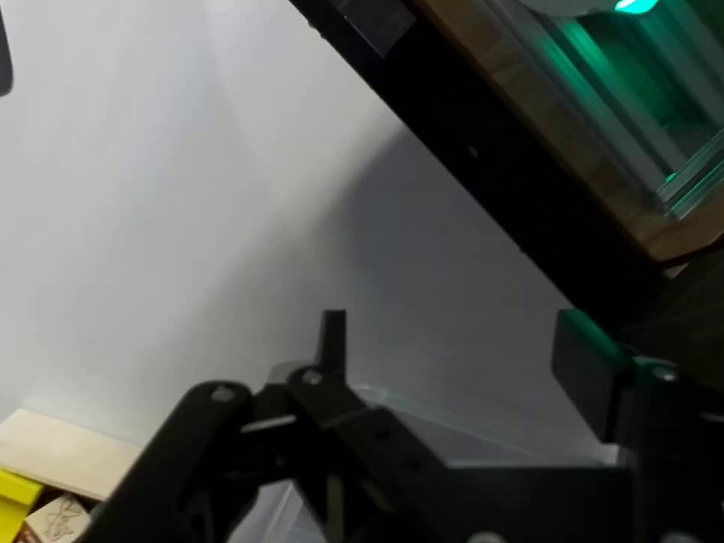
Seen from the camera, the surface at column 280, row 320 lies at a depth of 39.5 cm.
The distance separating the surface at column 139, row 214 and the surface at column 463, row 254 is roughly 22.5 cm.
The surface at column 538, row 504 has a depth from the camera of 8.7 cm.
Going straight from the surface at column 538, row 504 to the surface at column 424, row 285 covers 31.1 cm.
